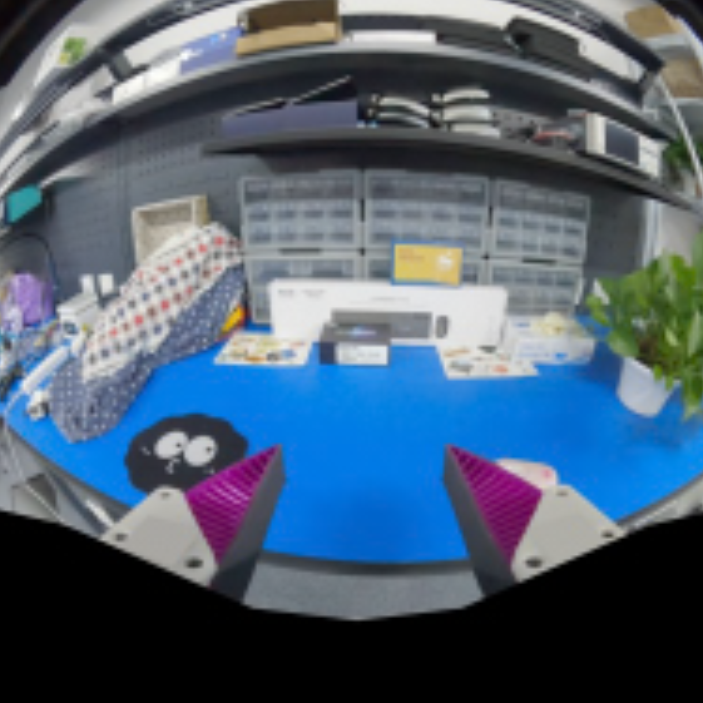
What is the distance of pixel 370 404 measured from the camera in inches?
22.39

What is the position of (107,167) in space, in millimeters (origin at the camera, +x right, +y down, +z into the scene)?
(-912, -645, 795)

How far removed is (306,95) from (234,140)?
0.180m

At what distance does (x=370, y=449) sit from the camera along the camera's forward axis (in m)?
0.472

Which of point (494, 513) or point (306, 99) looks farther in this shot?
point (306, 99)

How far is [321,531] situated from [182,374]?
0.474m

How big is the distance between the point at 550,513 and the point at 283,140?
0.631 m

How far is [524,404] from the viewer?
542 millimetres

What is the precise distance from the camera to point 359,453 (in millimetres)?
466

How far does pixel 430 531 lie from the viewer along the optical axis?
34.0 centimetres

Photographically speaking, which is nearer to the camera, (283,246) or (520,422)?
(520,422)

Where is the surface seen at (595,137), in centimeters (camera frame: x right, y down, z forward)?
(47.5, -39.9, 38.7)

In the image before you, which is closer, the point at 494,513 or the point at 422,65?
the point at 494,513

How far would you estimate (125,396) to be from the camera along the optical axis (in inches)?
20.49

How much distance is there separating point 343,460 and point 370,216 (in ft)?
1.681

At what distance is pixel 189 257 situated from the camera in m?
0.690

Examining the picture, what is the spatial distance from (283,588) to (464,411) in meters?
0.989

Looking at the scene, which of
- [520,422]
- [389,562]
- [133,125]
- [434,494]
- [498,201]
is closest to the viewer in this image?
[389,562]

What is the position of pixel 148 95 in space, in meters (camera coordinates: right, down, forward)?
(-0.555, -0.660, 0.529)

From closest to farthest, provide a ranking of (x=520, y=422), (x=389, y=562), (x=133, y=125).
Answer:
1. (x=389, y=562)
2. (x=520, y=422)
3. (x=133, y=125)

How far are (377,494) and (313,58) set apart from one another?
0.851 m

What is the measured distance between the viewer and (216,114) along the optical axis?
0.712 metres

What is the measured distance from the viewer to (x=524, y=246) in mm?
677
